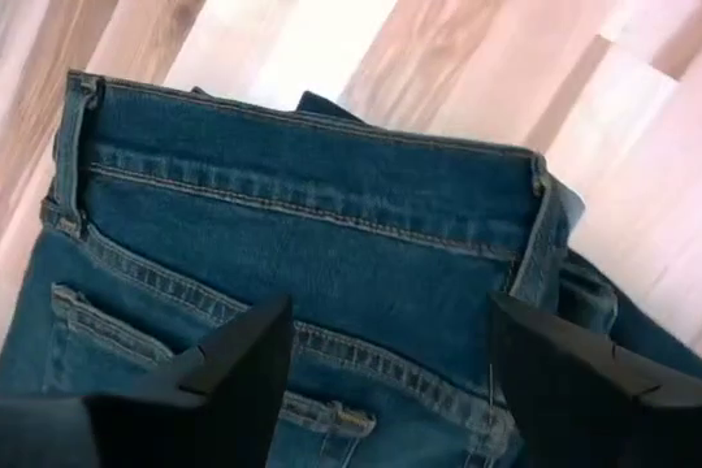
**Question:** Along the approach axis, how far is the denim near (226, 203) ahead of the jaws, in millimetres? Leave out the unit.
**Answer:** 74

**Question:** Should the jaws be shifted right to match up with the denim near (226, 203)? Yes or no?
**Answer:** No.

